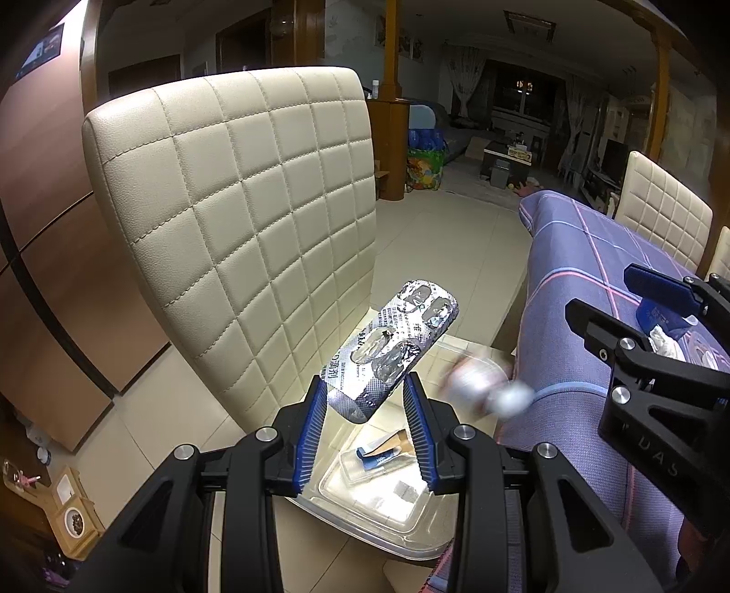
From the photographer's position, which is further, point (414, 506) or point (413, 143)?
point (413, 143)

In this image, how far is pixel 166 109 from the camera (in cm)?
13.8

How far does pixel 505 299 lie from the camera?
136.3 centimetres

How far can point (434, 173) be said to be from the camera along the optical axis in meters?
2.333

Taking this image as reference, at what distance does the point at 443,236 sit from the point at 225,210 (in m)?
1.752

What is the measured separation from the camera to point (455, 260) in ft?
5.246

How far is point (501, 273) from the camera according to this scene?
153.1 cm

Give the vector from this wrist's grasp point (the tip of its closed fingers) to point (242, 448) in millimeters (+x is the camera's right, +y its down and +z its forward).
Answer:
(-35, 5, -63)

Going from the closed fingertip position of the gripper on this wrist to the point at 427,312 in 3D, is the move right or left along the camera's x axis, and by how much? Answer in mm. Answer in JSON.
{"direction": "right", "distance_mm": 28}

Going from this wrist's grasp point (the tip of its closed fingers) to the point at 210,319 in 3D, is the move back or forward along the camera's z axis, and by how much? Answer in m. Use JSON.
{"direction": "forward", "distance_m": 0.105}

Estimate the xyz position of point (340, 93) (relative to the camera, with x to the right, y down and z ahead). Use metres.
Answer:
(-0.034, -0.299, 0.301)

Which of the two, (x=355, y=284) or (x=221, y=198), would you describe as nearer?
(x=221, y=198)

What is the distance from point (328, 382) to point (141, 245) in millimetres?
178

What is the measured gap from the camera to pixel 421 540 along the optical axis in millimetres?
295

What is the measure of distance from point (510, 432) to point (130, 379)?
140.4cm

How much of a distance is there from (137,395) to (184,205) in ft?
3.979

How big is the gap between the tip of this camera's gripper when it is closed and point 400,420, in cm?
35.7

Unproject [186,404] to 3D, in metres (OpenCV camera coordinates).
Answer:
(-0.709, 0.376, 0.903)

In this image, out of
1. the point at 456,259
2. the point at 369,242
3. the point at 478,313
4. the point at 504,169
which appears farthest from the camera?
the point at 504,169

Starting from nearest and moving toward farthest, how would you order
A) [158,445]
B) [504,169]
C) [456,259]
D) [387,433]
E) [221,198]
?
[221,198] < [387,433] < [158,445] < [456,259] < [504,169]

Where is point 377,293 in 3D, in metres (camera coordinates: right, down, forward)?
(0.059, -0.079, 1.375)

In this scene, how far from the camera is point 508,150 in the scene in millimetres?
2508

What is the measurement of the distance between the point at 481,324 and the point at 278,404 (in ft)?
3.521

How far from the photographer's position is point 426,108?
208.1 cm

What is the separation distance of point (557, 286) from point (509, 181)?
3.166 metres

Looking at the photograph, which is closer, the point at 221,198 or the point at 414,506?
the point at 221,198

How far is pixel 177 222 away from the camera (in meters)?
0.180
